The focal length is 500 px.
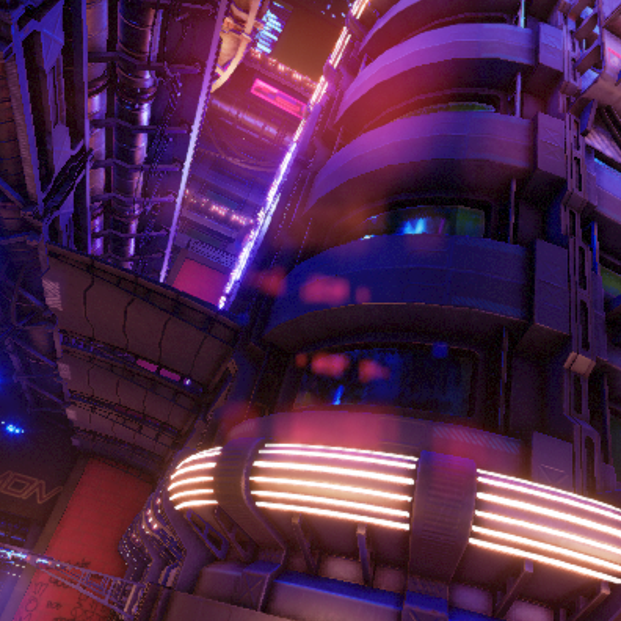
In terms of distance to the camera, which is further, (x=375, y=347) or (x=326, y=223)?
(x=326, y=223)

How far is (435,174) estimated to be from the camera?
8.67m

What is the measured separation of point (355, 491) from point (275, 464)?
1.00 metres

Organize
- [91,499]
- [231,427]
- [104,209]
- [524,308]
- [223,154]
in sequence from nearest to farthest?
1. [524,308]
2. [231,427]
3. [104,209]
4. [91,499]
5. [223,154]

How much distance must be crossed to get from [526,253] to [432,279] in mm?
1489

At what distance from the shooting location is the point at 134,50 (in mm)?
11628

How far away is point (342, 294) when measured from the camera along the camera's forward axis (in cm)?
755

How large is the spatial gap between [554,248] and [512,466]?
3388 millimetres

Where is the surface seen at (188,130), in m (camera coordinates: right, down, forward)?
(-3.32, -4.91, 14.20)

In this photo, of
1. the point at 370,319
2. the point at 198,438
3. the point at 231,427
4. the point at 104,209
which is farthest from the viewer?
the point at 104,209

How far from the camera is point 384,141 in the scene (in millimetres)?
9381

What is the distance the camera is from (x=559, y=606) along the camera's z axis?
16.7 ft

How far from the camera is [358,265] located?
7728mm

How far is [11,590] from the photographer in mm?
23733

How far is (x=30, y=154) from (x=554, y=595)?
1092cm

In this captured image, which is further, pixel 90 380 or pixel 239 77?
pixel 239 77

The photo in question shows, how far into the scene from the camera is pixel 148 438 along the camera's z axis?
60.5 ft

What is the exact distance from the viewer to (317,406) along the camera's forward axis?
725cm

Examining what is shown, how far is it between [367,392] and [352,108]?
7230 millimetres

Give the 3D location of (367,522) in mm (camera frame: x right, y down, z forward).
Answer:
(587, 2164, 4978)

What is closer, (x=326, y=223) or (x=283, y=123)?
(x=326, y=223)

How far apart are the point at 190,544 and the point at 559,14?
1277 centimetres

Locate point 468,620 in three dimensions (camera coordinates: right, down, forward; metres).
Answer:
(1.59, 3.13, 4.87)
